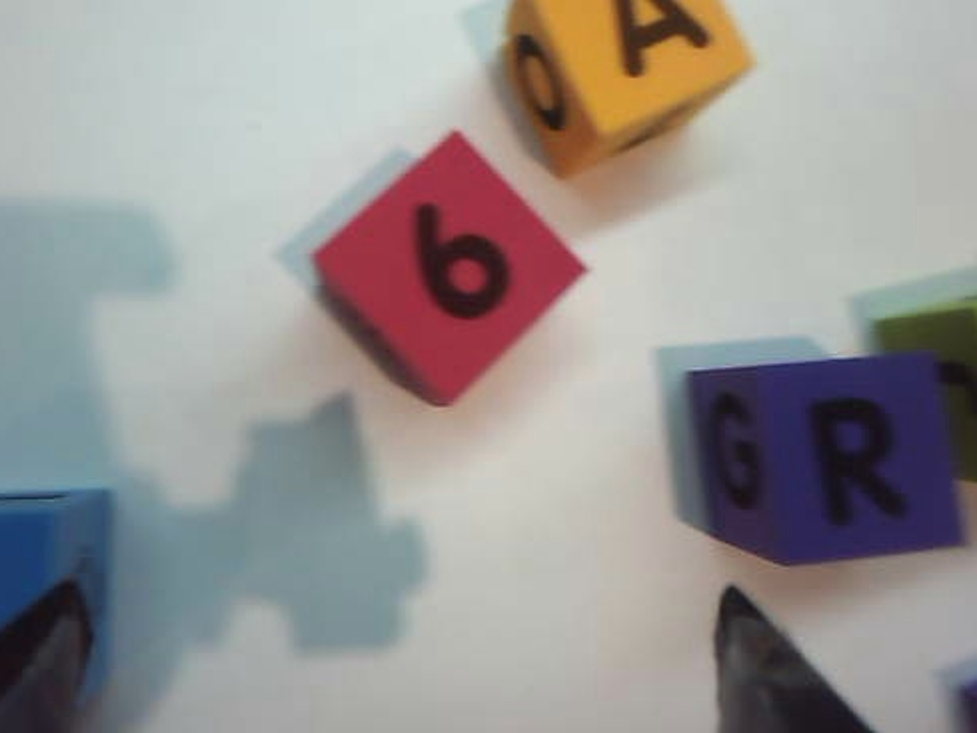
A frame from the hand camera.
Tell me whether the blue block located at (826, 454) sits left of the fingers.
no
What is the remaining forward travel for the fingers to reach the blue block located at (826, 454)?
4.5 in
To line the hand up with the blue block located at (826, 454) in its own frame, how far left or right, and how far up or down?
3.7 in to the right and 3.1 in down
